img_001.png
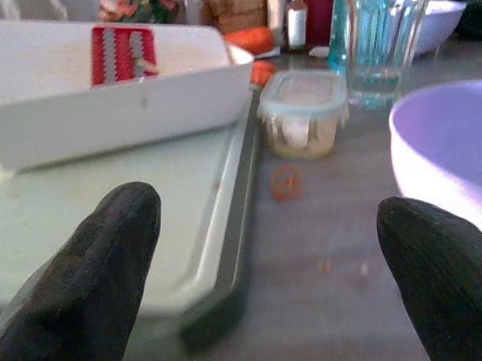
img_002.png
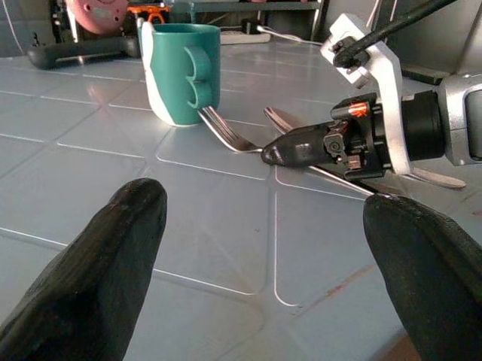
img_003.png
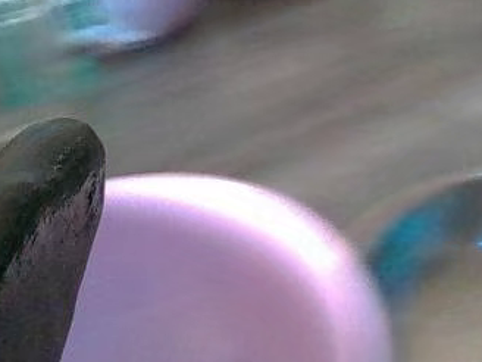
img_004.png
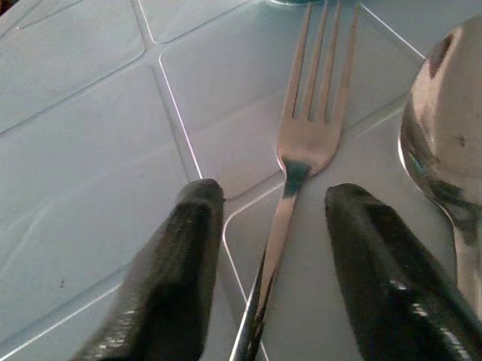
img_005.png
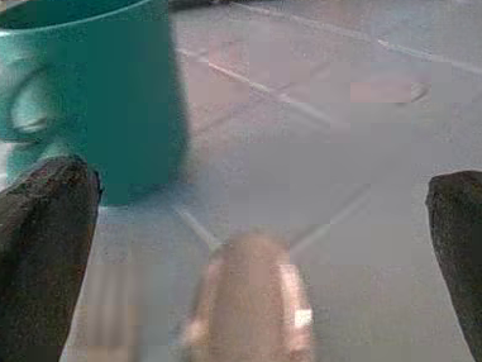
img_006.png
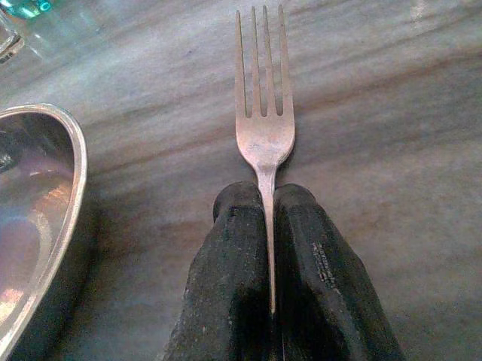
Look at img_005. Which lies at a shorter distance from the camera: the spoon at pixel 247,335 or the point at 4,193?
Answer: Pretty sure it's the point at 4,193.
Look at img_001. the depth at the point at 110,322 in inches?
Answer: It's about 2.6in away.
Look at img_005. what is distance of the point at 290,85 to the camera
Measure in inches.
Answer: Close to 13.5in.
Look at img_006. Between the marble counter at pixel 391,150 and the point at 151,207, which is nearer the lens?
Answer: The marble counter at pixel 391,150 is closest.
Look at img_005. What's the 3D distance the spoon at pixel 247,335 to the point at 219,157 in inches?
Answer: Just about 4.9in.
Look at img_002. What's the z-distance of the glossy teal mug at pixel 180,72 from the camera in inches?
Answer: Depth: 11.4in.
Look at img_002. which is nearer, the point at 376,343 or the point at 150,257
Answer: I'd say the point at 150,257.
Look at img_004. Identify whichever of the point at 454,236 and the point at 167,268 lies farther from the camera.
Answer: the point at 454,236
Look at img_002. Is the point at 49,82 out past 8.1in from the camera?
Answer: yes
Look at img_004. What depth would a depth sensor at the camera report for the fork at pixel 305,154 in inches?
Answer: The camera is 4.5in from the fork at pixel 305,154.
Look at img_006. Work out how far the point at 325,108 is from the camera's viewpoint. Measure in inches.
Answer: I'd say 4.5in.
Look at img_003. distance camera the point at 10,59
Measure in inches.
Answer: Looks like 12.5in.
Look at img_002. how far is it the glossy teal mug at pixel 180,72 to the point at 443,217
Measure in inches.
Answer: 10.4in or so.
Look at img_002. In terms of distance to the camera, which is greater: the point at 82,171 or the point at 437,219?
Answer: Looks like the point at 82,171.
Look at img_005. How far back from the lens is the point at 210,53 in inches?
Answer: Maybe 16.4in.
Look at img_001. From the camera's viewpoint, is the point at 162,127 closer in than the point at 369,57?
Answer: yes
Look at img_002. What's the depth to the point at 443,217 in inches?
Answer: The depth is 3.0in.
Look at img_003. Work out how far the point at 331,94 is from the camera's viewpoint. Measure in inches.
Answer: Estimated at 14.8in.
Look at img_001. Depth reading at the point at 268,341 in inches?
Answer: Estimated at 5.5in.
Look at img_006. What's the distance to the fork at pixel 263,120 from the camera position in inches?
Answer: 4.8in or so.
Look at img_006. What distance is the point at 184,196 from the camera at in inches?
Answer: Estimated at 4.5in.
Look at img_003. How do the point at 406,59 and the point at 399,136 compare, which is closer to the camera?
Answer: Pretty sure it's the point at 399,136.
